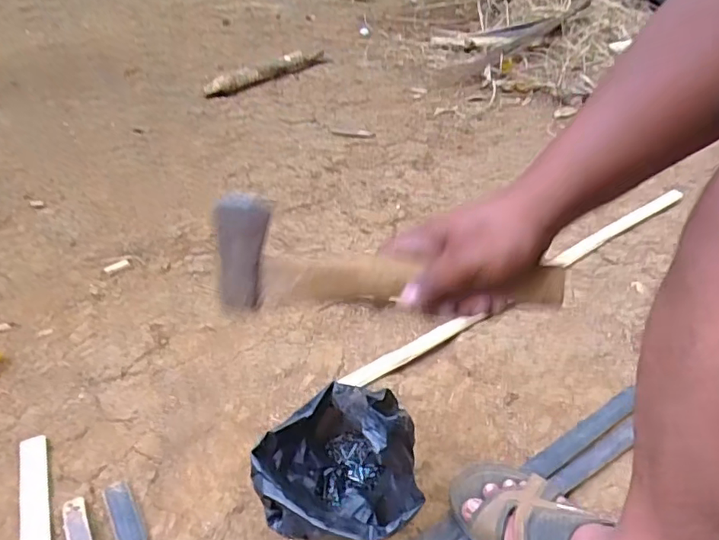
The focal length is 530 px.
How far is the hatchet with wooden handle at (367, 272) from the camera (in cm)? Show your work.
Edges: (218, 272), (565, 272)
Actual size ~ 26.7 cm
Size in the image = 565 - 218 = 347 px
Distance = focal length * actual size / size in the image = 530 * 26.7 / 347 = 40.8 cm
